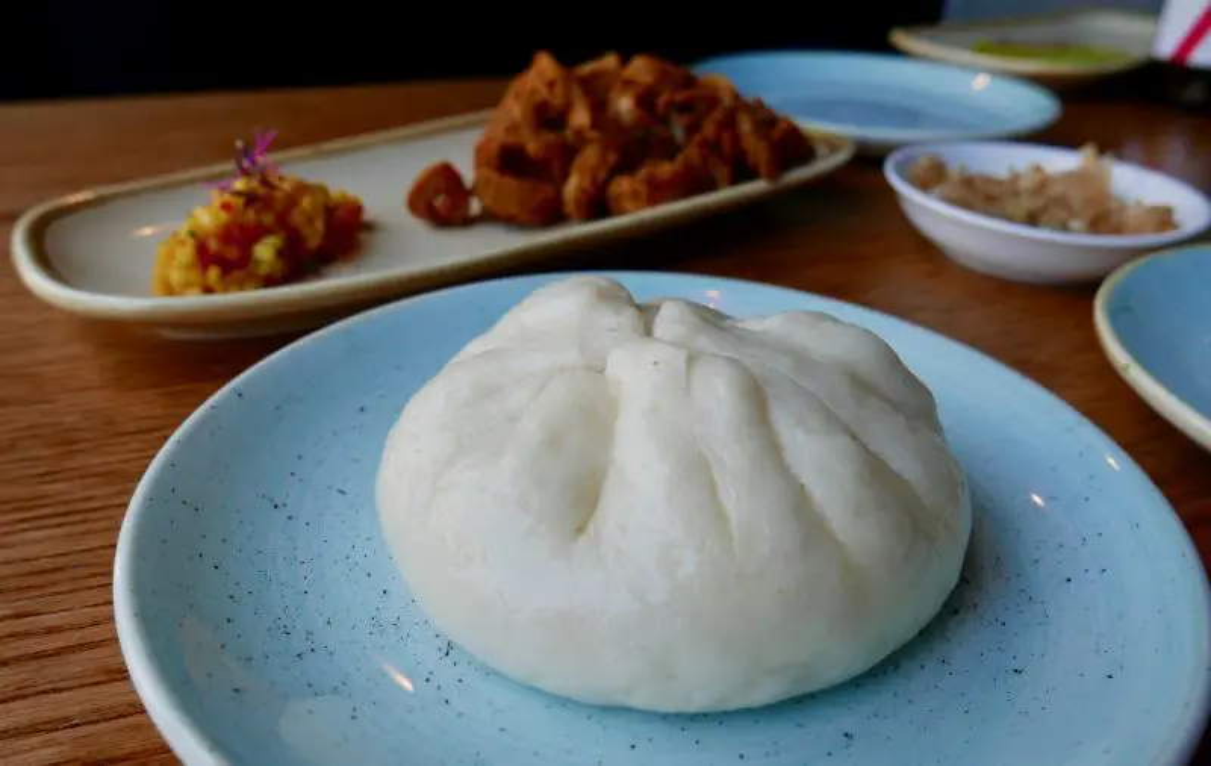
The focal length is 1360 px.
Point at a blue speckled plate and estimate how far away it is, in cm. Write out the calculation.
Pixel: (889, 97)
Edges: (695, 70), (1058, 115)
Size in pixels = √((1058 − 695)² + (115 − 70)²) = 366 px
Real size ≈ 16.1 cm
Depth = focal length × real size / size in pixels = 1360 × 16.1 / 366 = 59.8 cm
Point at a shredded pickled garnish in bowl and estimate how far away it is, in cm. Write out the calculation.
Pixel: (1045, 196)
Edges: (909, 177), (1172, 214)
Size in pixels = √((1172 − 909)² + (214 − 177)²) = 266 px
Real size ≈ 8.6 cm
Depth = focal length × real size / size in pixels = 1360 × 8.6 / 266 = 44.0 cm
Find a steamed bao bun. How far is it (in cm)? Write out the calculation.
Pixel: (672, 500)
Edges: (382, 482), (968, 518)
Size in pixels = √((968 − 382)² + (518 − 482)²) = 587 px
Real size ≈ 11.5 cm
Depth = focal length × real size / size in pixels = 1360 × 11.5 / 587 = 26.6 cm
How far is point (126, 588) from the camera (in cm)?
25.7
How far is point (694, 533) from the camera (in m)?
0.259
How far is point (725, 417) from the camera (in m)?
0.269
